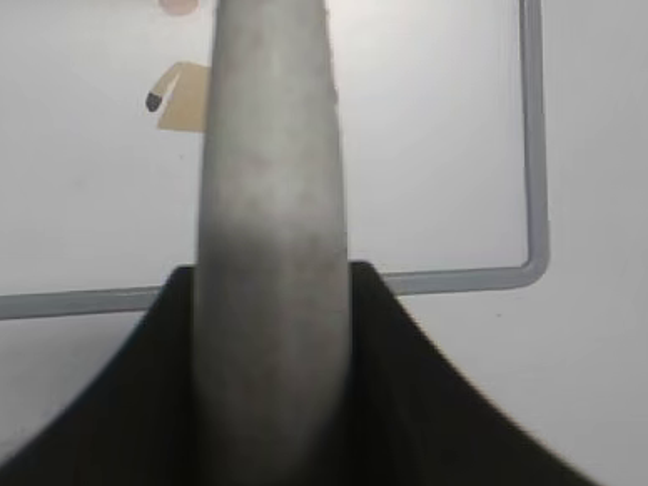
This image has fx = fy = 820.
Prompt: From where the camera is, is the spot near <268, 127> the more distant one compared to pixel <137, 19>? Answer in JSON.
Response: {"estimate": false}

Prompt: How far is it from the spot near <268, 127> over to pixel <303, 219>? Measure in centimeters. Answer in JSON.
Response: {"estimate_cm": 1.2}

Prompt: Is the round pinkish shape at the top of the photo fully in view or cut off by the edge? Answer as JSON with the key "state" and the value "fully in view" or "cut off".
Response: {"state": "cut off"}

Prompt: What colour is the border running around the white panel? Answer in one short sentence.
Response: The border is grey.

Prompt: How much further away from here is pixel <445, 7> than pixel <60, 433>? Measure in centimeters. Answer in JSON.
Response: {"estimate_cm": 21.6}

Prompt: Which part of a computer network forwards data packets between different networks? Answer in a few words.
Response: A router

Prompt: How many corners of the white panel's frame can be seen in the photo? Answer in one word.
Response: One

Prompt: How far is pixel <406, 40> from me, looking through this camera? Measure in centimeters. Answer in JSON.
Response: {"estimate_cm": 29.5}

